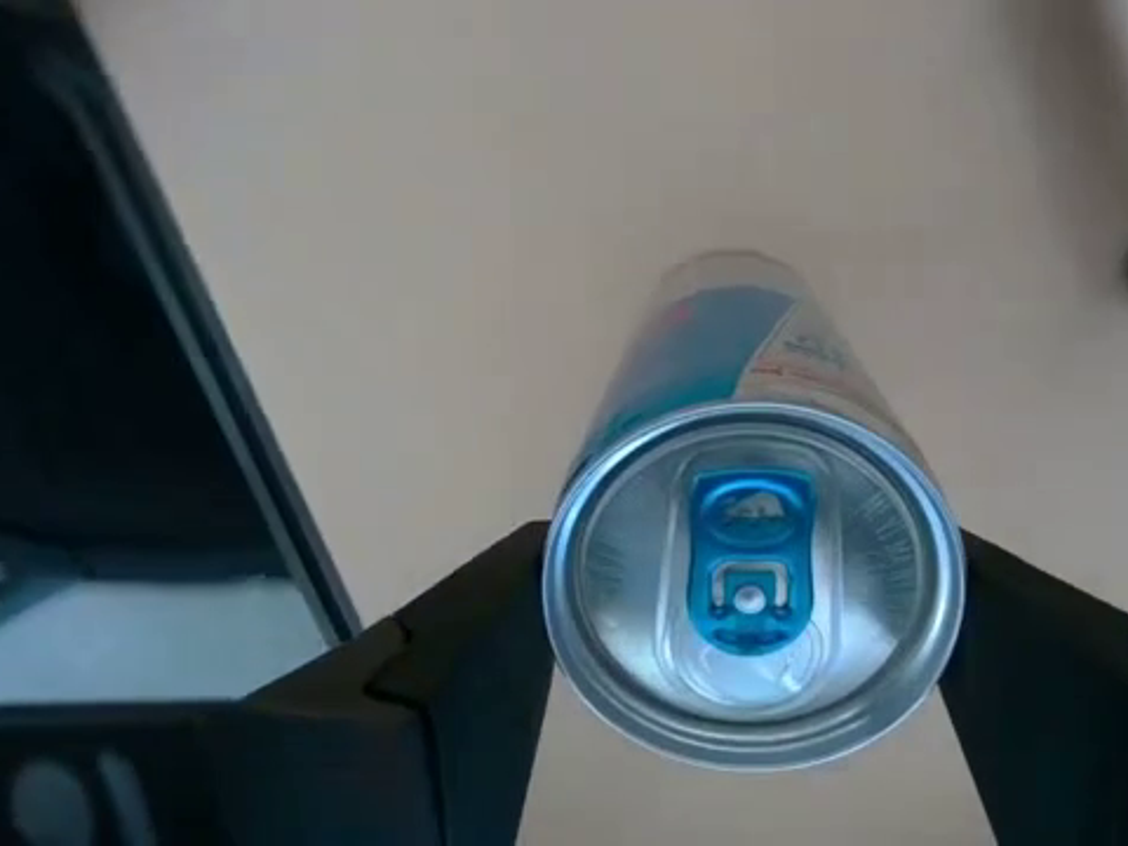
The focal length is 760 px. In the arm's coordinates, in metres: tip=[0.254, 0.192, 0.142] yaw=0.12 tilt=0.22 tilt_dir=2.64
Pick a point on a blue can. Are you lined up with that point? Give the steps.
Blue can: pixel (757, 551)
Where the gripper would land: (747, 556)
Offset right in the image ≈ 0.002 m
Offset up in the image ≈ 0.009 m
Image right, in the arm's axes = (cos(yaw), sin(yaw)) = (cos(0.12), sin(0.12)) = (0.993, 0.120)
Image up, in the arm's axes = (-sin(yaw), cos(yaw)) = (-0.120, 0.993)
Move = offset right * image right + offset up * image up = 0.002 * (0.993, 0.120) + 0.009 * (-0.120, 0.993) = (0.001, 0.009) m
New position = tip + move = (0.254, 0.192) + (0.001, 0.009) = (0.255, 0.201) m
Distance to move = sqrt(0.001^2 + 0.009^2) = 0.009 m
Lined up (within 0.02 m)? 0.009 < 0.02, so yes
